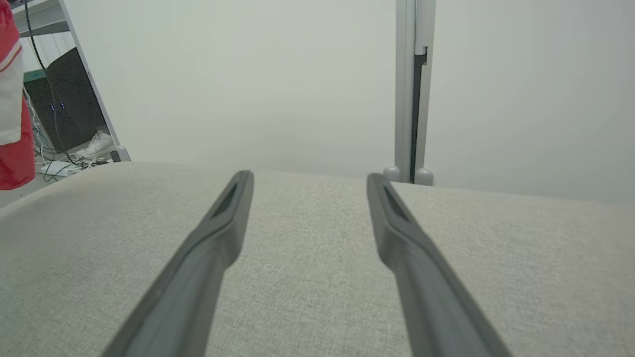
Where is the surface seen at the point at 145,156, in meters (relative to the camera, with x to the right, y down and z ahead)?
(-0.620, -0.080, 1.021)

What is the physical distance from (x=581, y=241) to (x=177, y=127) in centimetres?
94.9

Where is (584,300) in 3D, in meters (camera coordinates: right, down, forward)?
(0.193, 0.089, 0.206)

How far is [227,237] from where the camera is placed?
7.9 cm

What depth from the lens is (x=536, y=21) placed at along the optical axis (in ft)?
1.467

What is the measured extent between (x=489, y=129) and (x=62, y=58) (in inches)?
75.00

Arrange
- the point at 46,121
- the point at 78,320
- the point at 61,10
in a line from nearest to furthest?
the point at 78,320, the point at 61,10, the point at 46,121

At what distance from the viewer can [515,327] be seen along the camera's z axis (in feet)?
0.636

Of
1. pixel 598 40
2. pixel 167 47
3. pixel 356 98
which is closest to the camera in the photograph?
pixel 598 40

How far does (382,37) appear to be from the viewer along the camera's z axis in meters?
0.548

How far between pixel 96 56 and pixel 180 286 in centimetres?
112.9

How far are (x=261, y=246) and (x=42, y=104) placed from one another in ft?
6.806

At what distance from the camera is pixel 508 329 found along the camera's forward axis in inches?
7.59

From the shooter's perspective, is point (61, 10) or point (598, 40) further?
point (61, 10)

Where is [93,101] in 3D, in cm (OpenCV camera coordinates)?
(-127.5, -43.9, 157.7)

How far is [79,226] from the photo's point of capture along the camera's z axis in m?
0.356

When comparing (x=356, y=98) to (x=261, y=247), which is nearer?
(x=261, y=247)

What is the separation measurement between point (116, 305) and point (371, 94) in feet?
1.798

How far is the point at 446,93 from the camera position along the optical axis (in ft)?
1.817

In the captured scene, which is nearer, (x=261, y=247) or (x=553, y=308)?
(x=553, y=308)

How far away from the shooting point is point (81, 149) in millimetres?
1654

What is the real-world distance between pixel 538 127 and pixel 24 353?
29.10 inches

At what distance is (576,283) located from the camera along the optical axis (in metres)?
0.219
